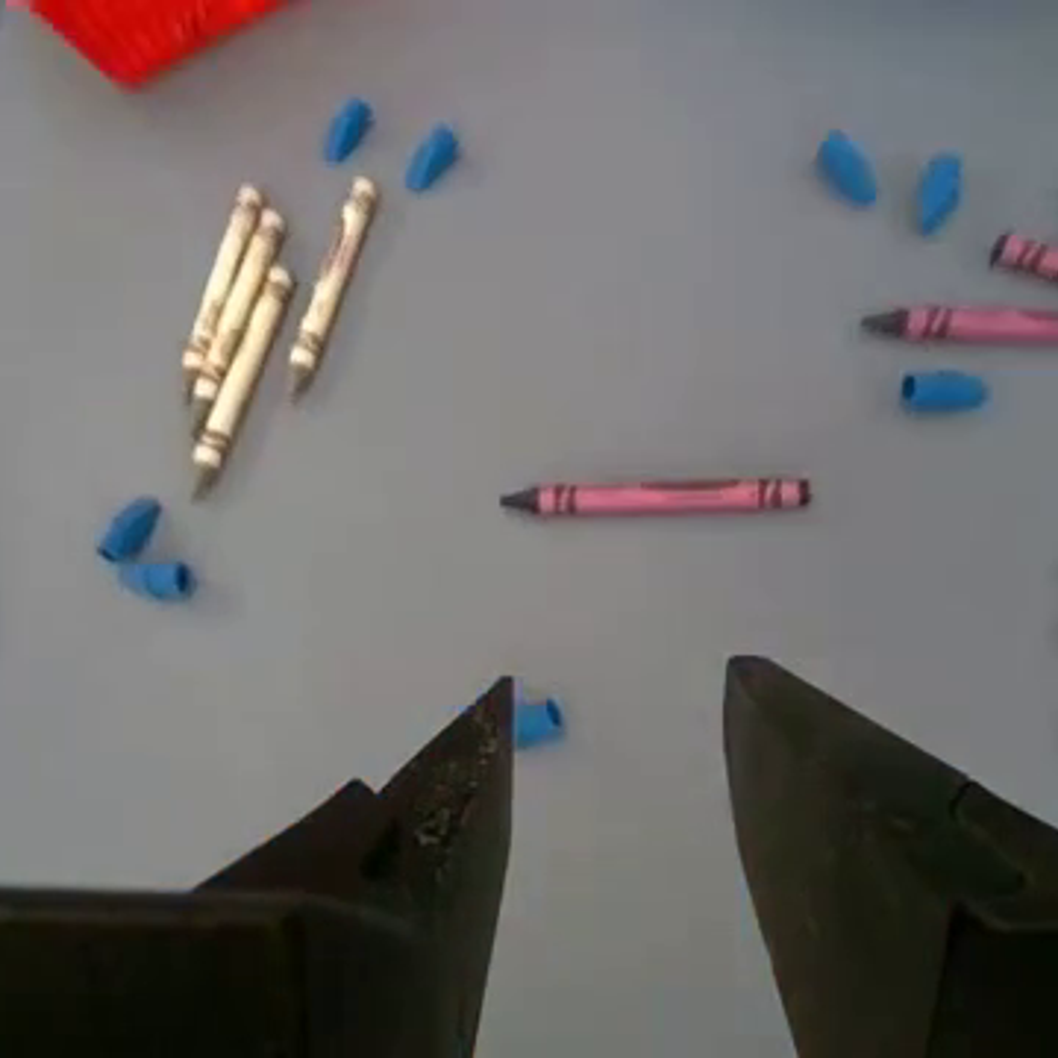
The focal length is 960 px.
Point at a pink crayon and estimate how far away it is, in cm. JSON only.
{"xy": [745, 495], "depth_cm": 27.9}
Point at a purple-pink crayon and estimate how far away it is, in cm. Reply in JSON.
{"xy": [933, 321], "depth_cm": 28.6}
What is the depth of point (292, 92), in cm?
37.9
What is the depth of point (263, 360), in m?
0.336
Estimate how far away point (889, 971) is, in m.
0.066
